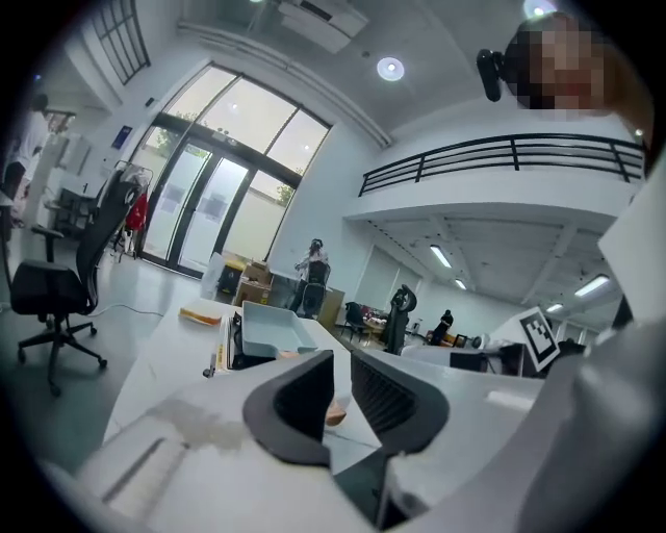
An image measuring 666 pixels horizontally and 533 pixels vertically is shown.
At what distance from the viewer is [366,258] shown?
411.9 centimetres

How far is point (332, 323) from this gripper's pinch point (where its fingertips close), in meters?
3.909

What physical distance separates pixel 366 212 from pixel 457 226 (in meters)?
1.665

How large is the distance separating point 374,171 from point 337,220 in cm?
145.2

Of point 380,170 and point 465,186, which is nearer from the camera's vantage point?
point 465,186

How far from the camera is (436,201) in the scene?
184.6cm

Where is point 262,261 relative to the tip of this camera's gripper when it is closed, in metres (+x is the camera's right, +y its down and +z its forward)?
(-1.369, -0.176, 2.665)

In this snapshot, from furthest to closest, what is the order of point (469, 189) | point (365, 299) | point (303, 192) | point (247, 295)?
point (365, 299)
point (303, 192)
point (247, 295)
point (469, 189)

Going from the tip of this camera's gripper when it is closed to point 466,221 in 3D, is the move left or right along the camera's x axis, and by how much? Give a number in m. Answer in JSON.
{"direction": "right", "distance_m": 2.046}

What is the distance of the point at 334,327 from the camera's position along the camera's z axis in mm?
3865

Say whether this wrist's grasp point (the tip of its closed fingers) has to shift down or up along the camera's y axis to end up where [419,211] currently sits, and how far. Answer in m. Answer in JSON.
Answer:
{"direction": "up", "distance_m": 0.932}

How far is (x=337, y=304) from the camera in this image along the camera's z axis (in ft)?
12.409

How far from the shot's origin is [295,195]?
2932mm

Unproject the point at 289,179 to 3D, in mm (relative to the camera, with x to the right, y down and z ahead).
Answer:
(-938, -1821, 2896)

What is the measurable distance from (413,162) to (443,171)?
77.9cm

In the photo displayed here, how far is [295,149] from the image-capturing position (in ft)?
9.311

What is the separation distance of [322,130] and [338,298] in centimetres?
408.9

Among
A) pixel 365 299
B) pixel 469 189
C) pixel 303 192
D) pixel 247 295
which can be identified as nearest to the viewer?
pixel 469 189

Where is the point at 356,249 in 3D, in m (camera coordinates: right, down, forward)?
(0.520, -0.479, 3.891)

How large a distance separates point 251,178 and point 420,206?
302.7 cm

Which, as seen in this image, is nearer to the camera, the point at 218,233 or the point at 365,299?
the point at 218,233

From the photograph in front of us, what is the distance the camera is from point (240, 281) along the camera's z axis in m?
2.137

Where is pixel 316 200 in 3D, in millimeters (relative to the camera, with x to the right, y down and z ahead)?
(-393, -1425, 3117)

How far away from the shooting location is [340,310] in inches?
158.19

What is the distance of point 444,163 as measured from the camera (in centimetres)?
191.7

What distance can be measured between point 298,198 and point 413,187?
6.965 ft

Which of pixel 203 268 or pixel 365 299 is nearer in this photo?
pixel 203 268
